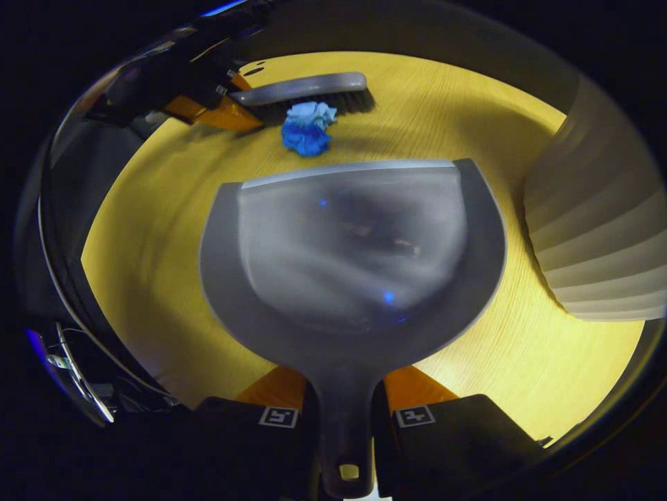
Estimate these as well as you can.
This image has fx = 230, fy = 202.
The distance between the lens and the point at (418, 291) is 5.2 inches.
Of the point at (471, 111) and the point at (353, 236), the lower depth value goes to the point at (353, 236).
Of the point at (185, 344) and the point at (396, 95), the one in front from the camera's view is the point at (185, 344).
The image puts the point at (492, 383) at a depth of 3.9 inches.
